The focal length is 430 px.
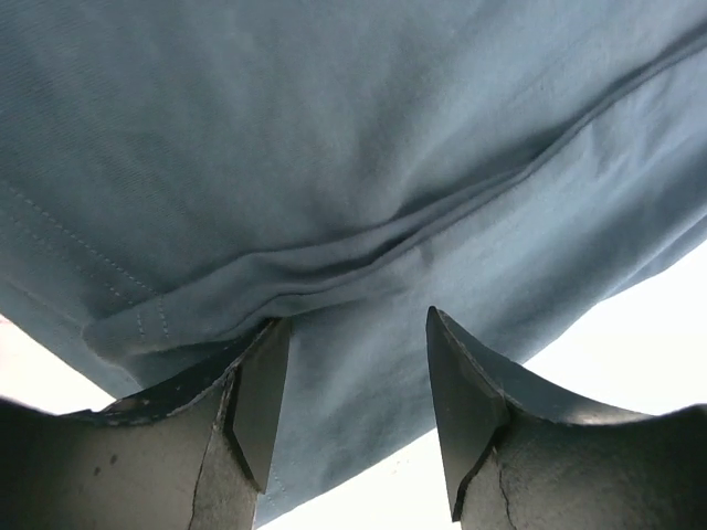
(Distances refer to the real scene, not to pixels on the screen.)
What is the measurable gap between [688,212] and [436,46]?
0.134m

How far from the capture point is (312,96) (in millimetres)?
121

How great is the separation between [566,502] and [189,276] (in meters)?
0.114

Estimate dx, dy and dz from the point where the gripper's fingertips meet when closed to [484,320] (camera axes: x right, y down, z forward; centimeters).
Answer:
(5.4, 0.4, 3.1)

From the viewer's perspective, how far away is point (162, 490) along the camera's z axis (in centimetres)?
6.0

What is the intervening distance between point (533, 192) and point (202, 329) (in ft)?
0.392

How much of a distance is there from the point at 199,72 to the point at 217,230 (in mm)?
43

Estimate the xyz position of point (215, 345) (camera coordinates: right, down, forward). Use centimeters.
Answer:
(-4.8, 2.6, 14.3)

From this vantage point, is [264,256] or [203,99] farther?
[264,256]

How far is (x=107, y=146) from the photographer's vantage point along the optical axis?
4.36 inches

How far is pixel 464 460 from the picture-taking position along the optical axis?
0.314ft

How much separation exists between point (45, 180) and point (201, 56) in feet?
0.167

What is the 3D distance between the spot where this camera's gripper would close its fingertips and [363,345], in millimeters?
17

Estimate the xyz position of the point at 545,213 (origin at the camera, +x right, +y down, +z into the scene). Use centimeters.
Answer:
(6.9, -2.0, 16.0)

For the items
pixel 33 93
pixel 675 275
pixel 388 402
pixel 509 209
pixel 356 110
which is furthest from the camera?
pixel 675 275

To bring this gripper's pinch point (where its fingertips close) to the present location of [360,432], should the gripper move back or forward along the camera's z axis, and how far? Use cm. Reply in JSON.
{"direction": "forward", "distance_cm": 3.6}

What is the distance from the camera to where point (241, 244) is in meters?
0.133

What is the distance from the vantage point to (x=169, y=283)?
133mm

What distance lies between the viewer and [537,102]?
0.144 m

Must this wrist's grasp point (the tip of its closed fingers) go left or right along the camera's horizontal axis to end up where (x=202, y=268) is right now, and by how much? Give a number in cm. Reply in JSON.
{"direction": "left", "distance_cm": 4.7}

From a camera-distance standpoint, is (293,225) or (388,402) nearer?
(293,225)

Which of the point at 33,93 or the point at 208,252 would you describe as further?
the point at 208,252

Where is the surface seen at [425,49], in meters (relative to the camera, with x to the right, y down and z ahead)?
(0.019, -0.063, 0.124)

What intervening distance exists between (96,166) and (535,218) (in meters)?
0.141

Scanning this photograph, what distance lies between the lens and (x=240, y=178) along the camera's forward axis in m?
0.124

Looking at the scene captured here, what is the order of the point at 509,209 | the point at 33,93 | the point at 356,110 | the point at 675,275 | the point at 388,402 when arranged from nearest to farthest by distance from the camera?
the point at 33,93
the point at 356,110
the point at 509,209
the point at 388,402
the point at 675,275

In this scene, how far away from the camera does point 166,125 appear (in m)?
0.113
